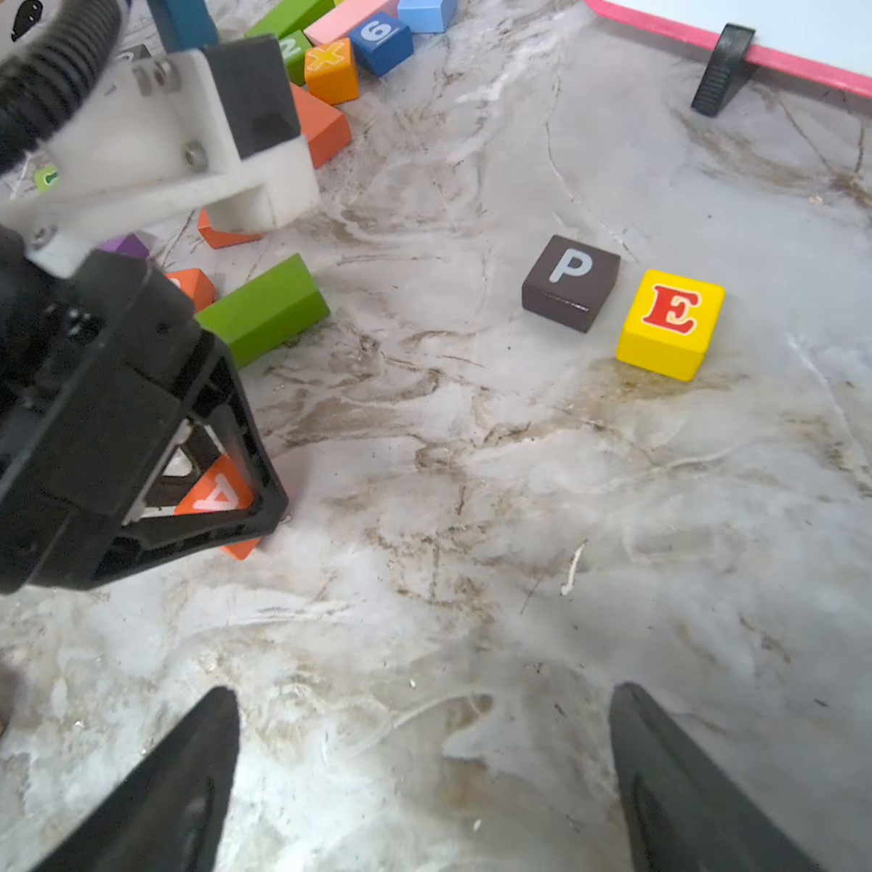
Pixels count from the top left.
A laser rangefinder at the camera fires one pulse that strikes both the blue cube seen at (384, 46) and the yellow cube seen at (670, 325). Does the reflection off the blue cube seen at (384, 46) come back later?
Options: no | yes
yes

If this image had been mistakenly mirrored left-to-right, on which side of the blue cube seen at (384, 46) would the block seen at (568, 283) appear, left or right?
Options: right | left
left

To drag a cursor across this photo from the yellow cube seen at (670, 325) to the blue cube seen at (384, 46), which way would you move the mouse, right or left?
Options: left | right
left

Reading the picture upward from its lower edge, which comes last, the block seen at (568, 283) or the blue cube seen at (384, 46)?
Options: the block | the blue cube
the blue cube

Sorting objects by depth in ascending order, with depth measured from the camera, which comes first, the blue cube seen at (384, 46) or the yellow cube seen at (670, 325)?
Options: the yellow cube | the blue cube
the yellow cube

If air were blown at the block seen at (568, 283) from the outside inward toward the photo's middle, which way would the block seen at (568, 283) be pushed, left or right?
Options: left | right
left

